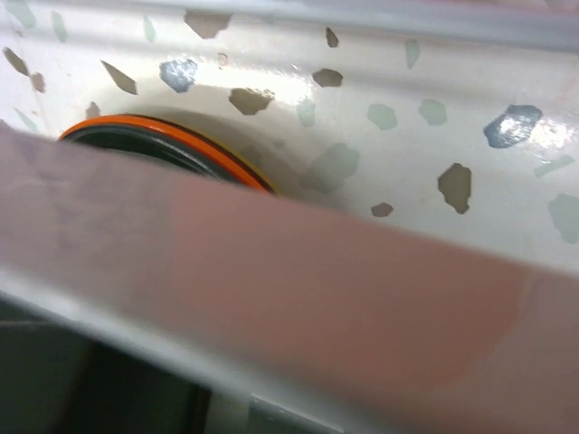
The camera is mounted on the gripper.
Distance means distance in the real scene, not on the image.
line length the spot at pixel (520, 121) to the spot at pixel (516, 23): 0.027 m.
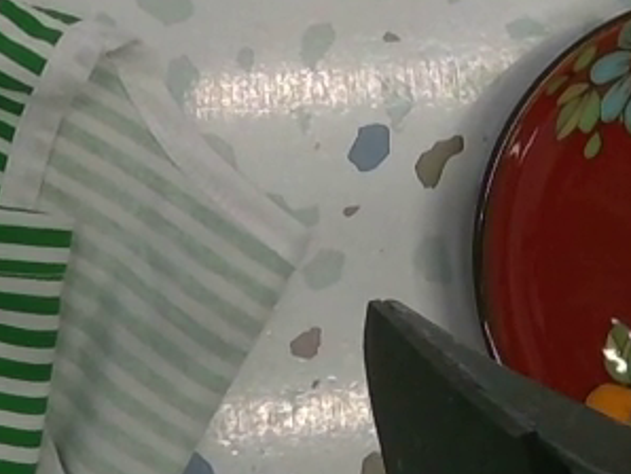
line length the spot at pixel (34, 466) to the spot at pixel (240, 229): 0.089 m.
